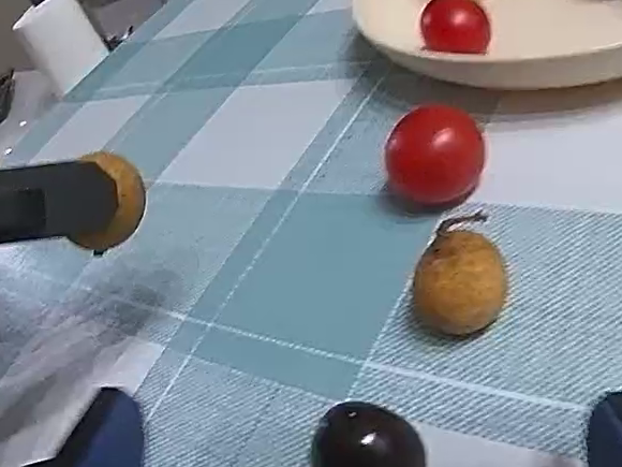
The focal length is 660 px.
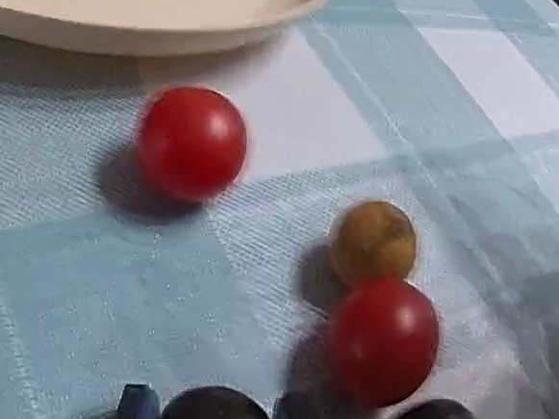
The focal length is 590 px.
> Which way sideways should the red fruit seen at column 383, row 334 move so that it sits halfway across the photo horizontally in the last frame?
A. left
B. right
A.
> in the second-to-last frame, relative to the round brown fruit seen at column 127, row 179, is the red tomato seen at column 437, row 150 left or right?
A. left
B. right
B.
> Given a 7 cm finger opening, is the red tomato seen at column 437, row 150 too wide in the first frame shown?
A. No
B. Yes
A.
